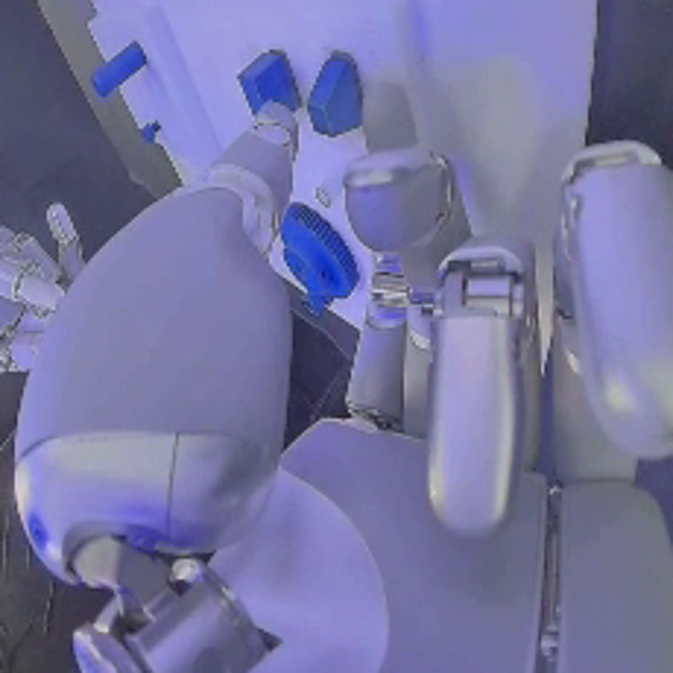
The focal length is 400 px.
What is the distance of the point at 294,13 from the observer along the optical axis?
4.65 inches

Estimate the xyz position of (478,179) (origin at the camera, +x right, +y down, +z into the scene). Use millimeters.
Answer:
(46, -39, 119)

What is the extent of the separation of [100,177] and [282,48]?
1.192m

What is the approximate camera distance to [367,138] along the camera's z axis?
0.443 feet

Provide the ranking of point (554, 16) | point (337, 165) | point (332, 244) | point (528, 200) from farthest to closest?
1. point (332, 244)
2. point (337, 165)
3. point (528, 200)
4. point (554, 16)

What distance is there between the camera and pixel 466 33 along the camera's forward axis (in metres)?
0.087

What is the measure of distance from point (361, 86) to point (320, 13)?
0.080ft

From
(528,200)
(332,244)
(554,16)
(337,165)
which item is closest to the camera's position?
(554,16)

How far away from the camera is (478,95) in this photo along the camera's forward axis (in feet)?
0.320

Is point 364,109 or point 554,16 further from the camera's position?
point 364,109

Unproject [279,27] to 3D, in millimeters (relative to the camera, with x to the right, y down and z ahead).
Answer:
(-22, -92, 127)

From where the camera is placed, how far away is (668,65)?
0.207 ft

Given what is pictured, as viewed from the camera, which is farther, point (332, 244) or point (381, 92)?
point (332, 244)

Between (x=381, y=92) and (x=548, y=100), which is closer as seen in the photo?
(x=548, y=100)

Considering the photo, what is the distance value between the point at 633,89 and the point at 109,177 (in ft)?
4.310

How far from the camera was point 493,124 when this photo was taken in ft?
0.331

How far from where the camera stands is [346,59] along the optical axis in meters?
0.111

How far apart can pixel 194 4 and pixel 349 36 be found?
104 mm

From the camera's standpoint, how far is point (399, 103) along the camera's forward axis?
0.116 m

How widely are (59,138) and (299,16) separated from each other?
117.3 cm

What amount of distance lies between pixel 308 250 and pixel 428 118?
0.374 feet

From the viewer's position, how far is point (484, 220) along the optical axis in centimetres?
13.0

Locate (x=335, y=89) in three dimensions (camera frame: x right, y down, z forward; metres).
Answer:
(0.000, -0.061, 0.112)
